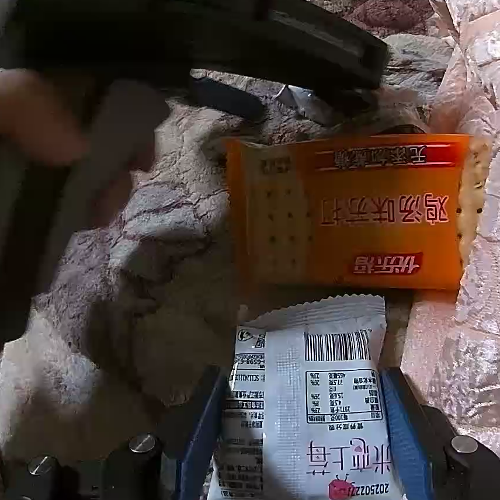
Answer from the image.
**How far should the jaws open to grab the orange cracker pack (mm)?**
Close to 55 mm.

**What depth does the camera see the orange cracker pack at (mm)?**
That's 126 mm.

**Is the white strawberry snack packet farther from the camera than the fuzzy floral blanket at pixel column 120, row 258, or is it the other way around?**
That's the fuzzy floral blanket.

